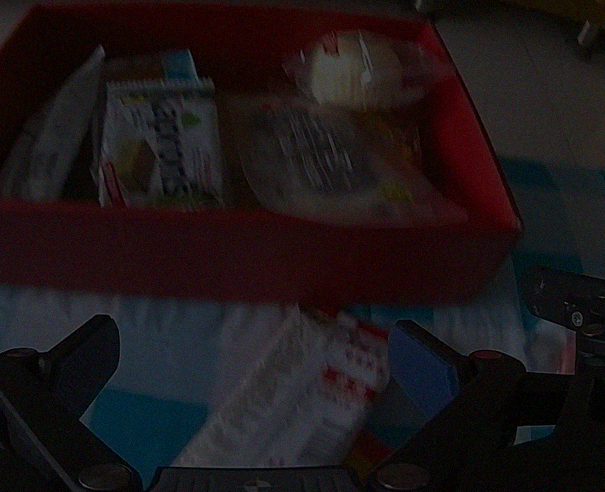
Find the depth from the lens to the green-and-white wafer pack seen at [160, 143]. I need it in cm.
The scene depth at the green-and-white wafer pack seen at [160, 143] is 23.1 cm.
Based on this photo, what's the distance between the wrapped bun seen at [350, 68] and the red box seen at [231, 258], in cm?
The distance separating the wrapped bun seen at [350, 68] and the red box seen at [231, 258] is roughly 13.4 cm.
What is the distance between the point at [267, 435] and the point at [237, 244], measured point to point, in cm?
The distance separating the point at [267, 435] and the point at [237, 244] is roughly 8.1 cm.
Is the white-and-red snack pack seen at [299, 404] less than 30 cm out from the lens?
Yes.
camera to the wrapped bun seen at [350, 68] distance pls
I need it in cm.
The estimated depth of the wrapped bun seen at [350, 68] from the camera is 27.5 cm.
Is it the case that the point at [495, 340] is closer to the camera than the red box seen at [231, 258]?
No.
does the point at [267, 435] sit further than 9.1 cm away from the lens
Yes.
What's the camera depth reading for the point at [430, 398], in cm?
The camera sees the point at [430, 398] at a depth of 11.5 cm.
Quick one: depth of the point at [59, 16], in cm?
The range from the camera to the point at [59, 16] is 29.0 cm.
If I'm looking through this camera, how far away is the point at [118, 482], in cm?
The camera sees the point at [118, 482] at a depth of 6.0 cm.
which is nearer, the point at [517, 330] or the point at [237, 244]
Of the point at [517, 330] and the point at [237, 244], the lower depth value goes to the point at [237, 244].
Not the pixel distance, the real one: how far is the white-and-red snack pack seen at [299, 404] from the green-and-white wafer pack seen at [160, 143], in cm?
The distance from the white-and-red snack pack seen at [299, 404] to the green-and-white wafer pack seen at [160, 143] is 13.6 cm.
